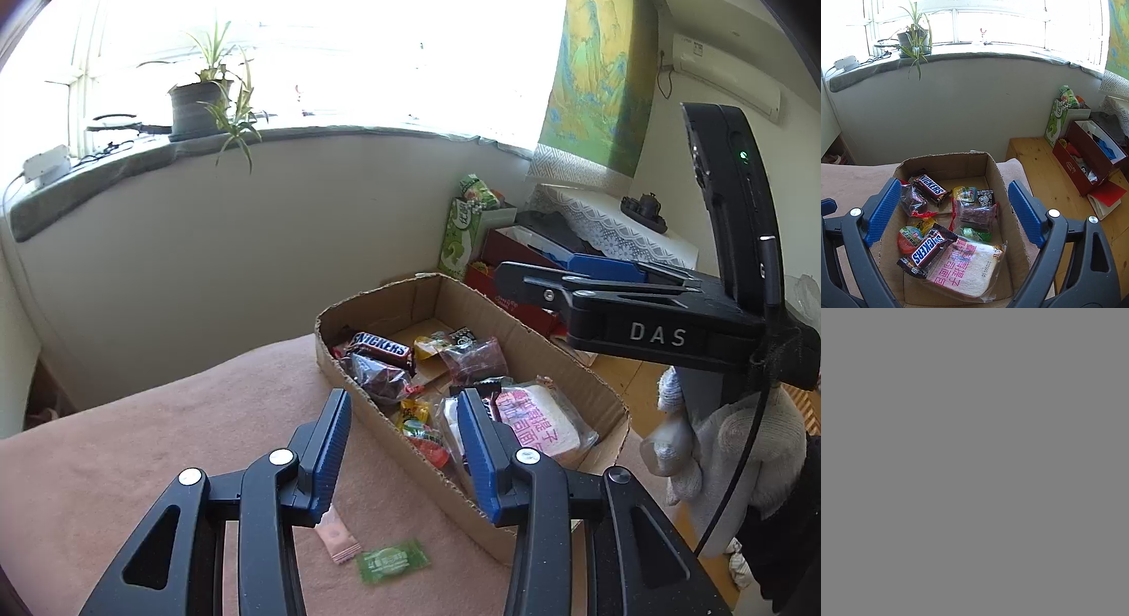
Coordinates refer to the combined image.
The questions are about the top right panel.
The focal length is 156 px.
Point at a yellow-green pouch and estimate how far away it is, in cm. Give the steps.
Pixel: (965, 193)
Opposite edges: (952, 194), (977, 195)
Size in the image = √((977 − 952)² + (195 − 194)²) = 25 px
True size ≈ 4.2 cm
Depth = focal length × true size ÷ size in the image = 156 × 4.2 ÷ 25 = 26.2 cm
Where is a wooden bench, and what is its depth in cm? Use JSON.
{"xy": [1041, 161], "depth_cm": 65.3}
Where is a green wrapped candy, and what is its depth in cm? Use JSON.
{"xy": [974, 233], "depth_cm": 18.8}
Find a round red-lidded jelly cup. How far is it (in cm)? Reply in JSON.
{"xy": [908, 238], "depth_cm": 18.4}
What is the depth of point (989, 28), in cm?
105.7
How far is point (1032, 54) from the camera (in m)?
0.568
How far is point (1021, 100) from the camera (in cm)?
67.1
